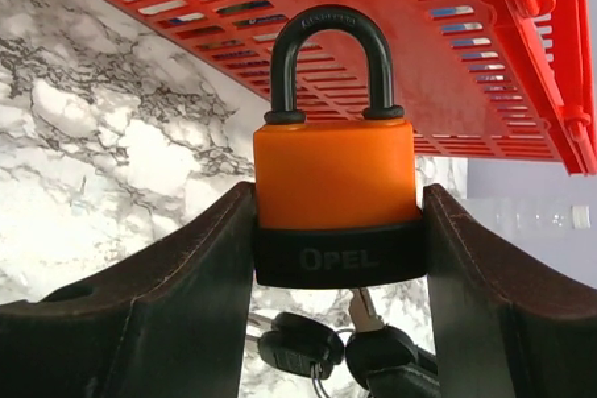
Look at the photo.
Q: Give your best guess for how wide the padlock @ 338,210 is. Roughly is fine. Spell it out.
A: Forty millimetres.
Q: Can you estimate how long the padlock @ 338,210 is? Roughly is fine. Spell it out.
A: Seventy-two millimetres.
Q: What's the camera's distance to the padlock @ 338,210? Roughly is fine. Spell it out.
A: One hundred thirty millimetres.
